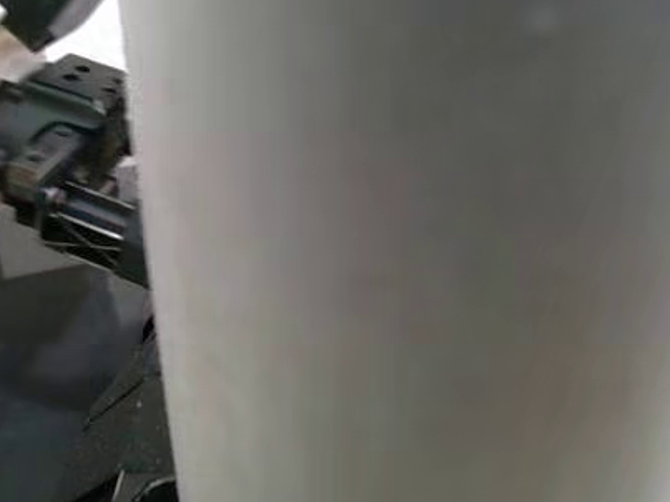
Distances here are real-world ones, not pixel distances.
From the point at (x=88, y=80) to the point at (x=211, y=63) it is 204 mm.
The distance from the camera to the point at (x=88, y=80) is 227 mm.
The point at (x=17, y=148) is at a depth of 211 mm.
A string stretched from the point at (x=439, y=22) to the point at (x=17, y=148) would measure 205 mm.
Of the two, the point at (x=128, y=433) and the point at (x=7, y=5), the one nearest the camera is the point at (x=128, y=433).
Ranking the point at (x=55, y=68) and the point at (x=439, y=22) by depth, the farther comes out as the point at (x=55, y=68).
The depth of the point at (x=211, y=63) is 44 mm.
